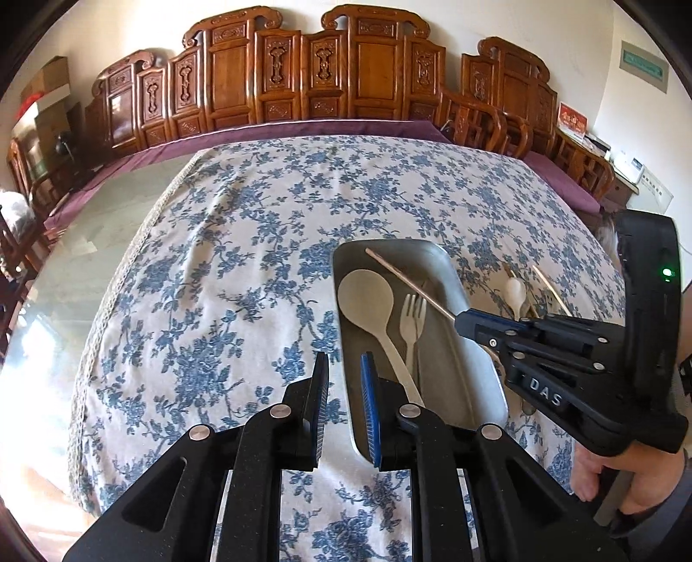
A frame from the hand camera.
What's the distance from my viewpoint to the surface at (441, 161)?
a: 36.5 in
b: 21.4 in
b
Where along the depth axis is the surface at (197, 262), counting from the camera?
a: 30.9 in
b: 7.9 in
c: 12.5 in
d: 19.6 in
c
depth from camera for the surface at (411, 73)
a: 36.8 in
b: 71.0 in
a
